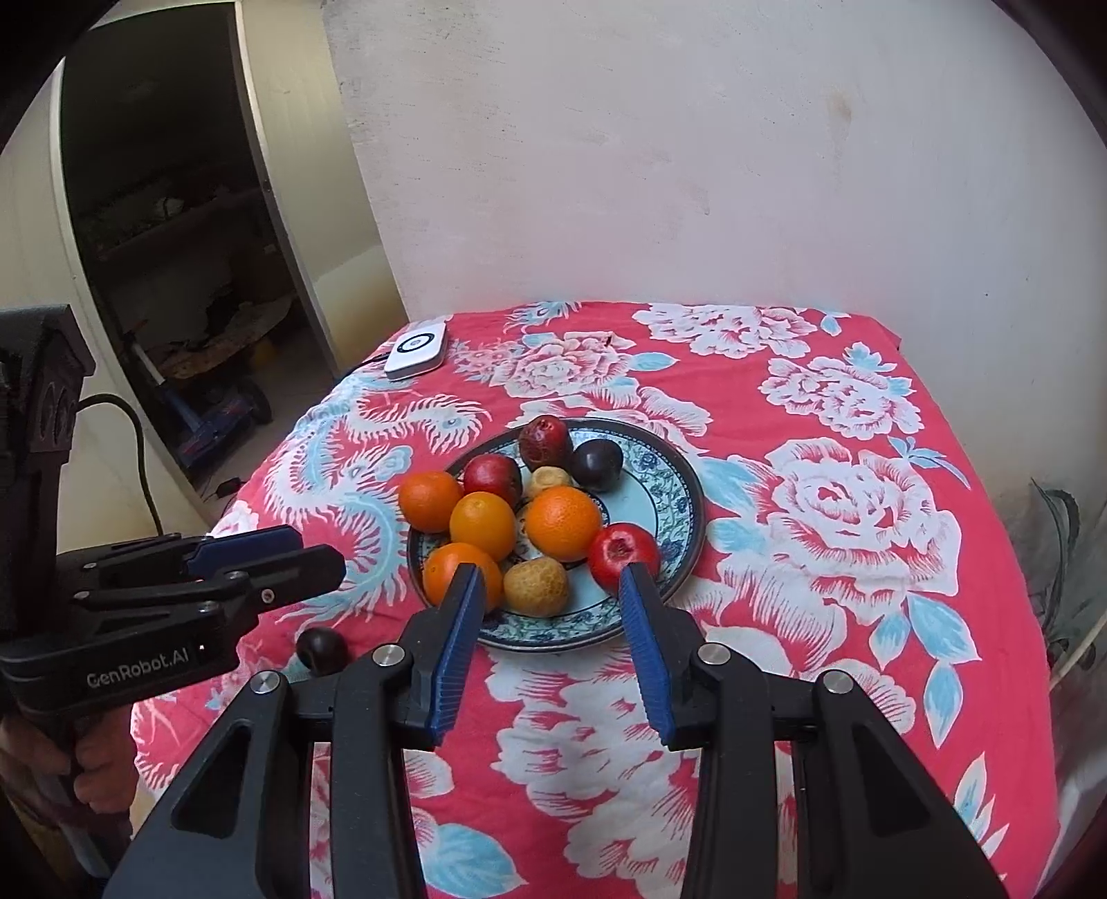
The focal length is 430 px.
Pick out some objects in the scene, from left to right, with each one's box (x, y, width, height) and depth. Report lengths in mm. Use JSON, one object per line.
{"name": "white electronic device", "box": [383, 322, 65, 58], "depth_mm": 394}
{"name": "orange fruit", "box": [399, 471, 63, 62], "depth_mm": 198}
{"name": "patterned ceramic plate", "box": [408, 418, 298, 233], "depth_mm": 214}
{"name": "orange fruit", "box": [422, 542, 80, 69], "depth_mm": 162}
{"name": "orange fruit", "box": [449, 491, 67, 71], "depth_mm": 185}
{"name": "brown potato", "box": [503, 557, 66, 61], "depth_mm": 161}
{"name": "orange fruit", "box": [524, 486, 78, 77], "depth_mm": 177}
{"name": "brown potato", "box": [525, 466, 47, 34], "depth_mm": 211}
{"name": "dark purple plum", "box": [568, 438, 55, 54], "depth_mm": 214}

